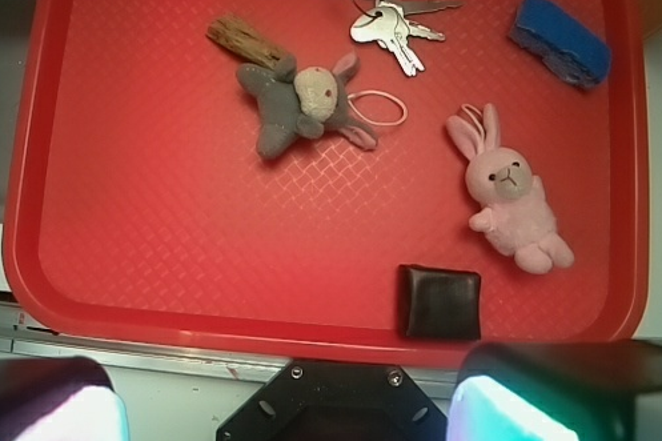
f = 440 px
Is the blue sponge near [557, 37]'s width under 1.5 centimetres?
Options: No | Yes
No
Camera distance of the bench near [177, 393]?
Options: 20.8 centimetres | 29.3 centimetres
29.3 centimetres
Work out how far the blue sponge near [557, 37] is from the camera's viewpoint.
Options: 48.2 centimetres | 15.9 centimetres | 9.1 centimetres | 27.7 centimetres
27.7 centimetres
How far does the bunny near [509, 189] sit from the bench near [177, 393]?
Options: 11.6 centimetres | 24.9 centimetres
24.9 centimetres
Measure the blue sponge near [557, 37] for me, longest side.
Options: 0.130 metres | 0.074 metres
0.074 metres
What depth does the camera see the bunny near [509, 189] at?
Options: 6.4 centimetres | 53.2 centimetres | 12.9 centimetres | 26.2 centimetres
26.2 centimetres
